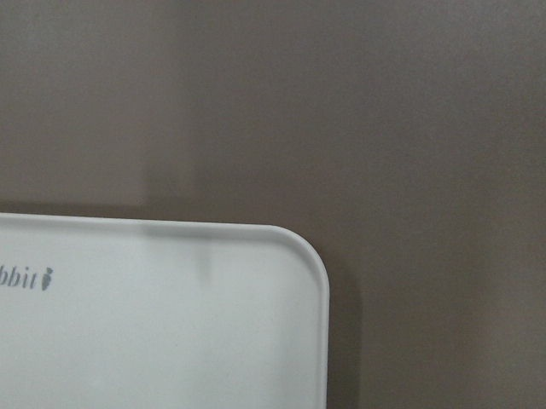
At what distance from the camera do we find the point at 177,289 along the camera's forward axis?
242 millimetres

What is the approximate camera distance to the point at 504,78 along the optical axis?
196mm

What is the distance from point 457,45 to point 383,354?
167mm

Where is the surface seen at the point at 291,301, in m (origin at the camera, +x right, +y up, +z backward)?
(0.010, -0.055, -0.223)

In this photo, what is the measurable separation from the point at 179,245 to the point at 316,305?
91 mm

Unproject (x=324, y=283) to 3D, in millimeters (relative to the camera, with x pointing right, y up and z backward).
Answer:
(27, -43, -209)

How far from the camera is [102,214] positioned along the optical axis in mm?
260

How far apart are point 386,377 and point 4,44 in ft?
1.107

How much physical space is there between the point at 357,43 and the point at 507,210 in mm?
117

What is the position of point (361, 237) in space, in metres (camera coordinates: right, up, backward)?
(0.048, -0.019, -0.216)

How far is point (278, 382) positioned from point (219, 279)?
0.067 meters

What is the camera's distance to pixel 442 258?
0.206 metres

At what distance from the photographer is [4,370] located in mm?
261

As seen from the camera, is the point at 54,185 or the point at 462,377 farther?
the point at 54,185

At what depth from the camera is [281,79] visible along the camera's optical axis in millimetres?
227

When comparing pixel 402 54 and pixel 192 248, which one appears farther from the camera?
pixel 192 248

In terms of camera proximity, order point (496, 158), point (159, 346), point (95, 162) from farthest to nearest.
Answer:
point (95, 162), point (159, 346), point (496, 158)

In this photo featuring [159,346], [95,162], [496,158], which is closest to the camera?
[496,158]

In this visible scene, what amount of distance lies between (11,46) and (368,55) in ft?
0.824

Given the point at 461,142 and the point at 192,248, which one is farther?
the point at 192,248

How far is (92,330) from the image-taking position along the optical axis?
0.250 meters

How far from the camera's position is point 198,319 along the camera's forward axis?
0.236 meters

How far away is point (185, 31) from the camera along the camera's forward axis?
0.797ft
